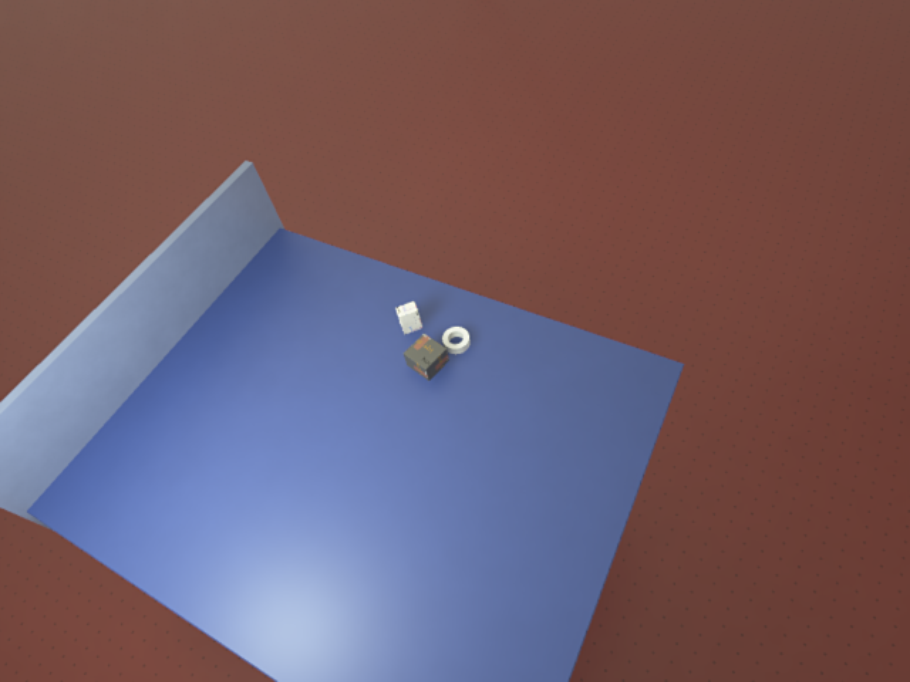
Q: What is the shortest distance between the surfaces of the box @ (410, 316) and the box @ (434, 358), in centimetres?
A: approx. 5 cm
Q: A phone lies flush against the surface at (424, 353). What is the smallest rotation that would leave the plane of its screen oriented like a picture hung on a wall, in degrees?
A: approx. 90 degrees
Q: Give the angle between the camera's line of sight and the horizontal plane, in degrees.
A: approx. 55 degrees
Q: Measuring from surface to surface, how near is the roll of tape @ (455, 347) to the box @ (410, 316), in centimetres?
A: approx. 6 cm
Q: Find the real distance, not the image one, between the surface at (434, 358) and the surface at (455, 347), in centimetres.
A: approx. 6 cm
